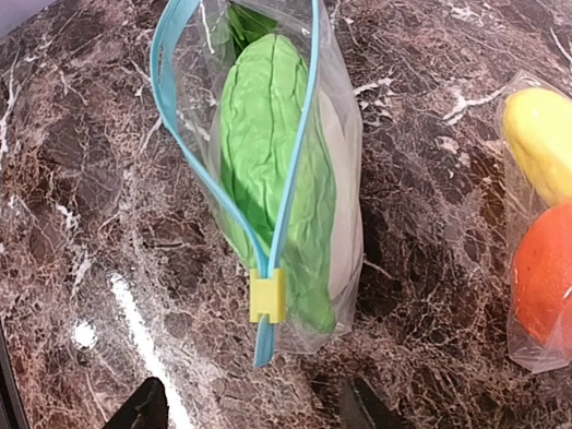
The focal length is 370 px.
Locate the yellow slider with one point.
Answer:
[266,298]

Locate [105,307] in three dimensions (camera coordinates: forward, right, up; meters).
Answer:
(0.206, -0.110, -0.058)

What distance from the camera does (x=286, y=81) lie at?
136 millimetres

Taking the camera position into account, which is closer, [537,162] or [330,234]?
[330,234]

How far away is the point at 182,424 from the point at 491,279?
18.7 cm

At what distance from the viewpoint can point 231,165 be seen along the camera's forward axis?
12.7cm

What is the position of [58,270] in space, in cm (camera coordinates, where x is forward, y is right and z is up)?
(22.0, -15.4, -3.9)

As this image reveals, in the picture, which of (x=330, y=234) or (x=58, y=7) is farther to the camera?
(x=58, y=7)

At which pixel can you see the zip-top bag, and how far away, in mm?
(348, 229), 135 mm

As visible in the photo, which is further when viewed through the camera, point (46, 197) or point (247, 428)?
point (46, 197)

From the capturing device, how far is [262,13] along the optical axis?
146 mm

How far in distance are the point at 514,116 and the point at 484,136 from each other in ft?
0.144

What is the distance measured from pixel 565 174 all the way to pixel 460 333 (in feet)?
0.337

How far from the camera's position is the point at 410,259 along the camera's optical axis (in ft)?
0.657

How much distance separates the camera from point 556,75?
245mm

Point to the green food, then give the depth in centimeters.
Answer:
(269,130), 12.8 centimeters

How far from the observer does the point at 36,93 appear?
0.306 m

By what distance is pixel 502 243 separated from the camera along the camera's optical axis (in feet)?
0.644

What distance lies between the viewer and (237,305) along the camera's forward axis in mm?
200

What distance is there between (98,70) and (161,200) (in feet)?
0.567
